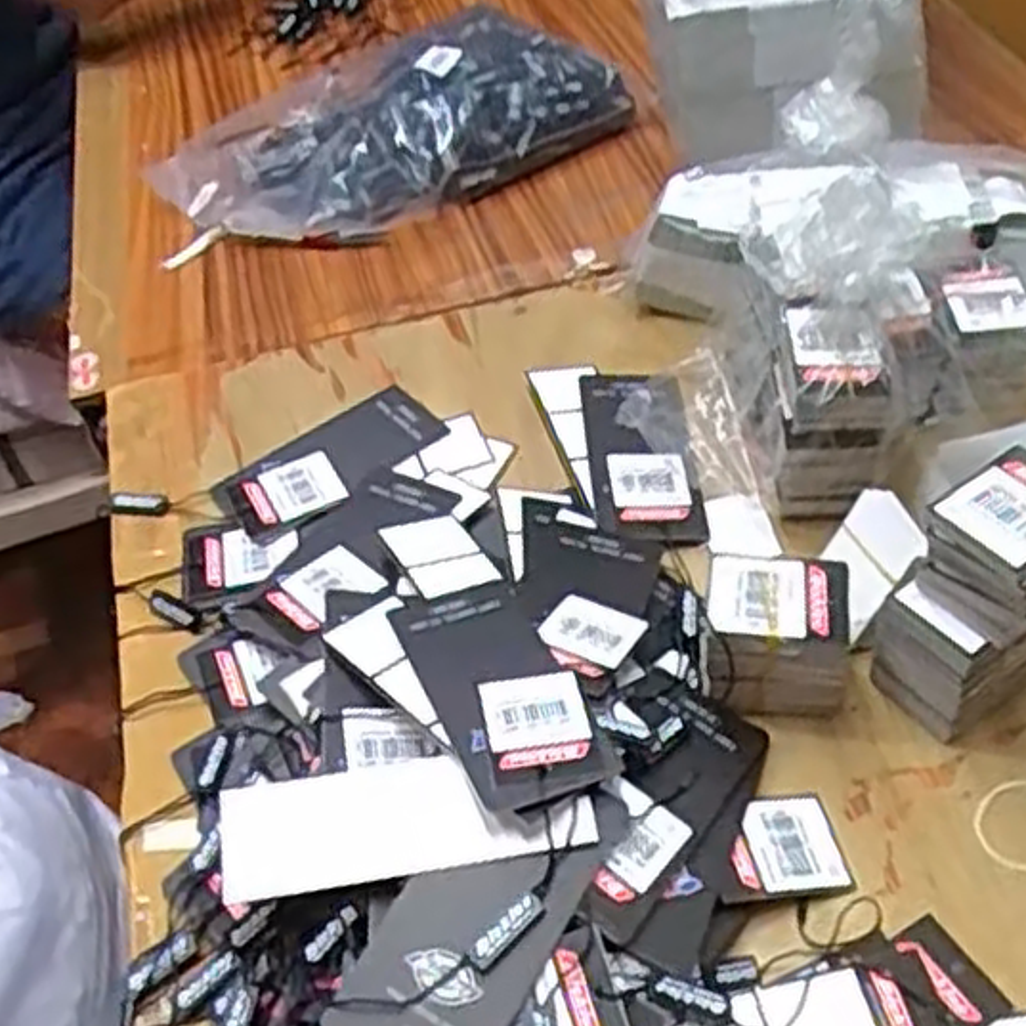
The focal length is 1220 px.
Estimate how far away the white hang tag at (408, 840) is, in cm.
40.3
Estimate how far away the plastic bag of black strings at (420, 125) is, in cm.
76.5
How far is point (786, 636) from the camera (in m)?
0.442
